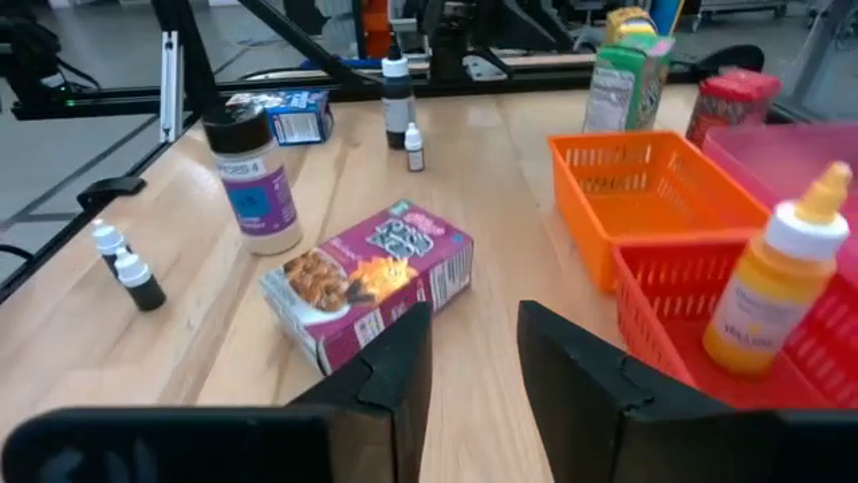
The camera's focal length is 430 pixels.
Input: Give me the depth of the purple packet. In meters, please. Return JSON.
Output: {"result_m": 0.255}
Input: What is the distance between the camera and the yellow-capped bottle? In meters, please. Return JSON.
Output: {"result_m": 0.203}
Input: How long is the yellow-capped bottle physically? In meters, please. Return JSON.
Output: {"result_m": 0.117}
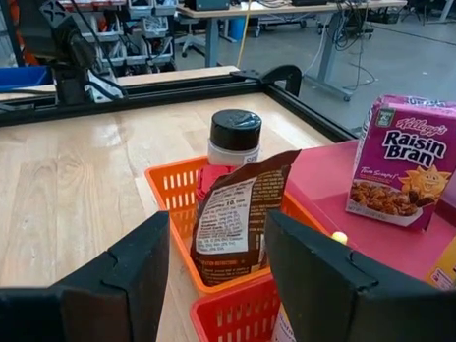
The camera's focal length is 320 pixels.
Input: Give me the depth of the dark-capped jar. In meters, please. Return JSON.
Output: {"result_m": 0.267}
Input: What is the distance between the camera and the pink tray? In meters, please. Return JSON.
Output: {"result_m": 0.365}
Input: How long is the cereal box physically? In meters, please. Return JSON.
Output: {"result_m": 0.124}
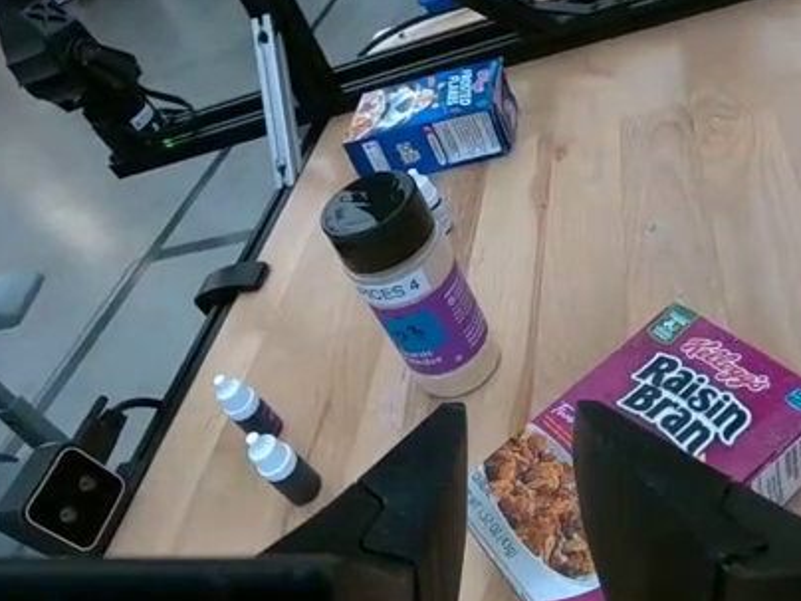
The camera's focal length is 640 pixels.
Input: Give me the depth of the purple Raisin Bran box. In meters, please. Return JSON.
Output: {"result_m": 0.228}
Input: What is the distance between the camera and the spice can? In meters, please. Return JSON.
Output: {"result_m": 0.274}
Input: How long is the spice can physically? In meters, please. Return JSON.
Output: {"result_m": 0.115}
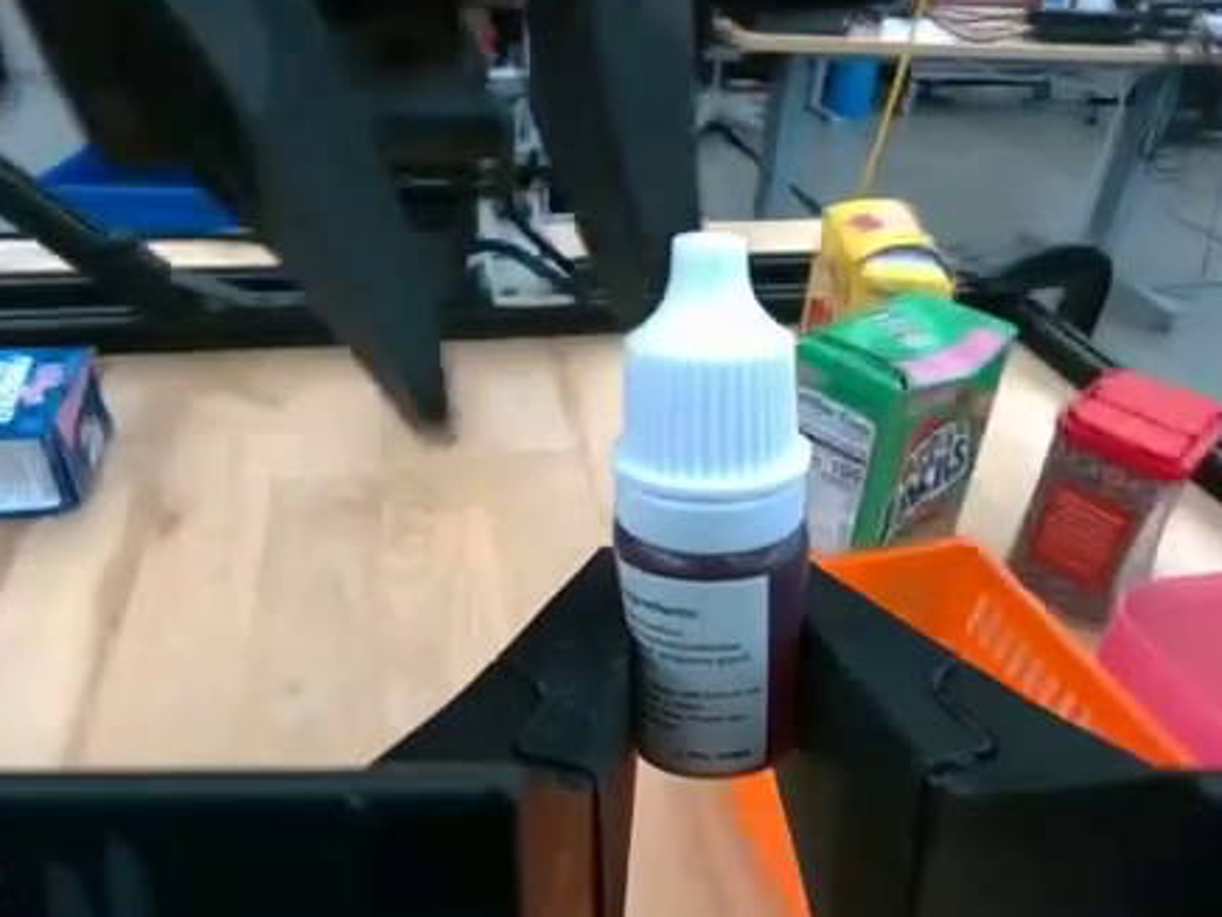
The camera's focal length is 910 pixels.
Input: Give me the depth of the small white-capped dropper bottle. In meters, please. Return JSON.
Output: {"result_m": 0.077}
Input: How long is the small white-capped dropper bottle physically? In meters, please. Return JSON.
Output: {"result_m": 0.049}
